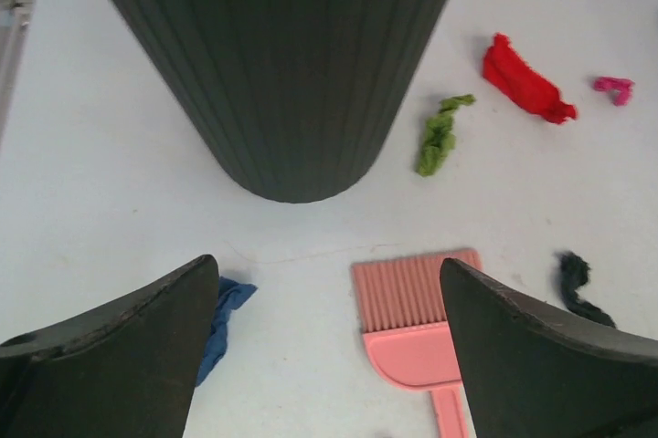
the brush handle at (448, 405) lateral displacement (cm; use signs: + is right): +10
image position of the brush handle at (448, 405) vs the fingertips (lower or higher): lower
